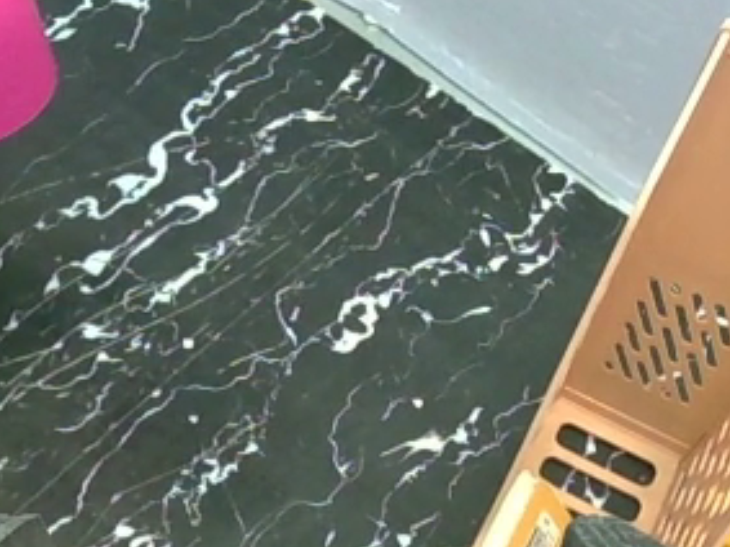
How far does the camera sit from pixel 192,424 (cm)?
55.7 cm
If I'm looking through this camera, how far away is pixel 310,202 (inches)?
25.6 in
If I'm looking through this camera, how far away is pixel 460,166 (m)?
0.674 m
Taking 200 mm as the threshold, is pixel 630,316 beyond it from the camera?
Yep
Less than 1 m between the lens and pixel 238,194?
Yep
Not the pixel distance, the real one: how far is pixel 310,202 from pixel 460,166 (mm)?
102 mm
